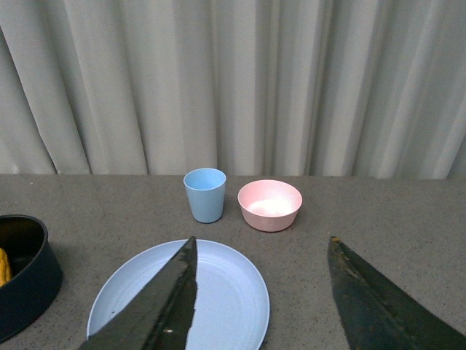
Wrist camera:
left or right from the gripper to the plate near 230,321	left
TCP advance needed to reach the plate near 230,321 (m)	0.153
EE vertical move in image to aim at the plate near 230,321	down
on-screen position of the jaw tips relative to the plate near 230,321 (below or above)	above
